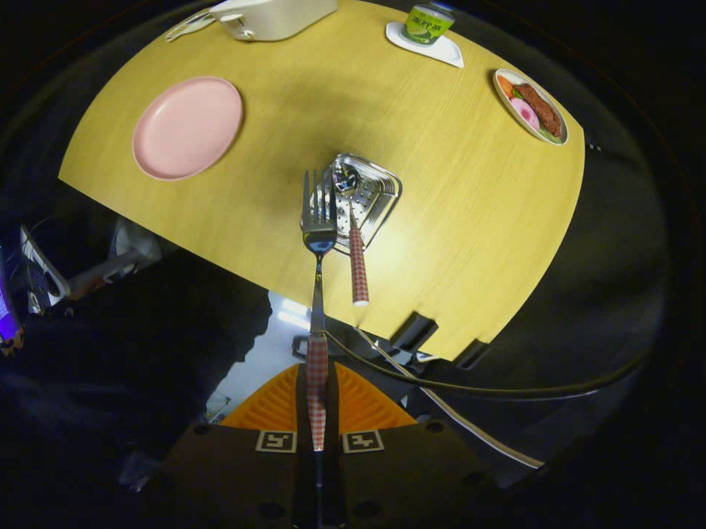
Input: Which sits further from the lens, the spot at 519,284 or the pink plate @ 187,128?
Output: The spot at 519,284, I'd say.
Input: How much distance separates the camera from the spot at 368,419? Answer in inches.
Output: About 3.1 inches.
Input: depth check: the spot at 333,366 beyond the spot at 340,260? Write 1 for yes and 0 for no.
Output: 0
